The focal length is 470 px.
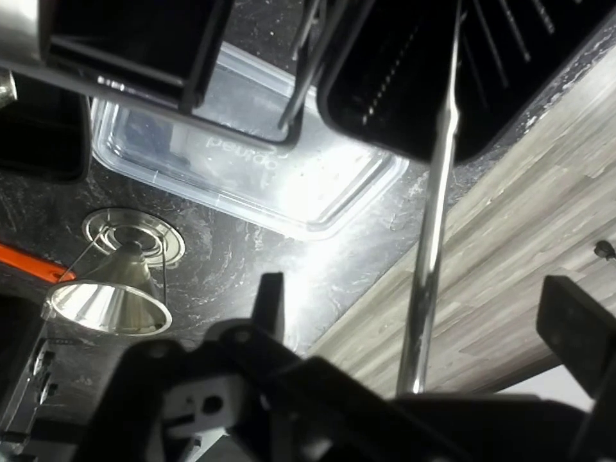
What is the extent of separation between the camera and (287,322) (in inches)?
24.61

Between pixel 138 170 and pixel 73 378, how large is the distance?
630 millimetres

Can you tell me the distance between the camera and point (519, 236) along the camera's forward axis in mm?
1891

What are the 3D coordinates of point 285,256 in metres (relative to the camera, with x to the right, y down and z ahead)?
(-0.024, 0.027, 0.499)

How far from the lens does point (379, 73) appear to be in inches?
6.04

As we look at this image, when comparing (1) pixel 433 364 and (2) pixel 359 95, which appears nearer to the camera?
(2) pixel 359 95

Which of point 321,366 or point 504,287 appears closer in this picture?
point 321,366

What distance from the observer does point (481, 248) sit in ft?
6.50

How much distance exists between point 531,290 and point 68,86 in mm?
2413

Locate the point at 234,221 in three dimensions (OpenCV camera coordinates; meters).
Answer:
(-0.070, -0.009, 0.457)

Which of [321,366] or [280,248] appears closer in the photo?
[321,366]

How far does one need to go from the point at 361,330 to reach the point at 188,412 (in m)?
2.65

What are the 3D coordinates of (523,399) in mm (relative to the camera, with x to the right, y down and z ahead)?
(44, 34, 94)

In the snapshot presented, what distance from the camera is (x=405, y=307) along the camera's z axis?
2464 mm

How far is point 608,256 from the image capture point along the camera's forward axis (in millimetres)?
1850

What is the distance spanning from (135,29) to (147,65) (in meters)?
0.02

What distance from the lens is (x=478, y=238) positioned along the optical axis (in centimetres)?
192.0

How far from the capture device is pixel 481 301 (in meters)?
2.36

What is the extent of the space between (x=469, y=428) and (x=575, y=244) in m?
2.11

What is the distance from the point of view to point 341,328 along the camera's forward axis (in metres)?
2.68

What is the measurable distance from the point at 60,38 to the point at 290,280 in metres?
0.41

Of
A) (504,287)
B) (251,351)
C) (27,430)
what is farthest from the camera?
(504,287)

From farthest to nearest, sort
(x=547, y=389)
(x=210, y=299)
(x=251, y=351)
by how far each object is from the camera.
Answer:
(x=547, y=389), (x=210, y=299), (x=251, y=351)
